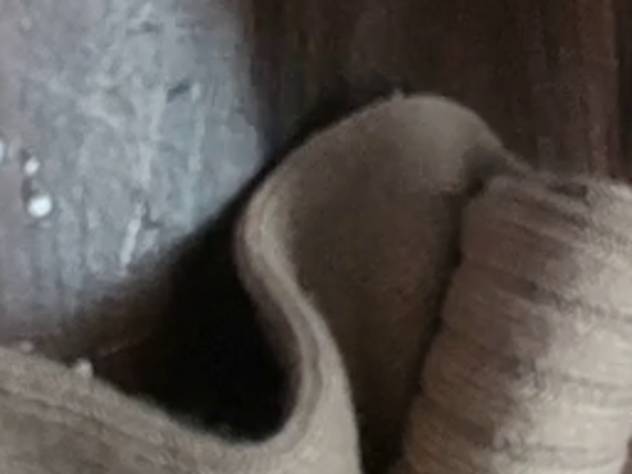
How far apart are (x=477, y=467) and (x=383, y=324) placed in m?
0.017

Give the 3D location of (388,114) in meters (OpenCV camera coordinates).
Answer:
(0.007, -0.012, 0.084)

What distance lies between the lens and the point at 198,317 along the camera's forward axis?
78mm

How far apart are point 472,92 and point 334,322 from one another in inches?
1.40

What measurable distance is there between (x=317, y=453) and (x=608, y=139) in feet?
0.241

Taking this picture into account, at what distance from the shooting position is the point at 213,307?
0.079 m

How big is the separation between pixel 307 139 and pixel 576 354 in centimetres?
3.4

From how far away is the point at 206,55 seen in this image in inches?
2.98

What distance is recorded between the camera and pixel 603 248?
70 mm

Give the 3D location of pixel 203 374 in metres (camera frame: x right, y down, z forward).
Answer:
(-0.011, 0.013, 0.079)

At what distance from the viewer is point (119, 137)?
7.2 cm

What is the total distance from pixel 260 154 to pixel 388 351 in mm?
23

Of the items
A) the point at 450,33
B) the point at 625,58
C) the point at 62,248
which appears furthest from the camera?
the point at 625,58

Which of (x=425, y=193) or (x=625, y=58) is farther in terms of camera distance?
(x=625, y=58)

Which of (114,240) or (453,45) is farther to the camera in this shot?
(453,45)

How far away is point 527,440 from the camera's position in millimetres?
71

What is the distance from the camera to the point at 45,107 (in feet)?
0.220

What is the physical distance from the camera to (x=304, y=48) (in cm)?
8.3

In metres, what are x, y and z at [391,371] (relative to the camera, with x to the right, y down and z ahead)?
(0.007, 0.013, 0.081)

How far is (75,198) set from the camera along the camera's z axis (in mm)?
70

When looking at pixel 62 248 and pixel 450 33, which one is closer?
pixel 62 248

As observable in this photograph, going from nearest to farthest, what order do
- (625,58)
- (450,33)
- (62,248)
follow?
(62,248) < (450,33) < (625,58)
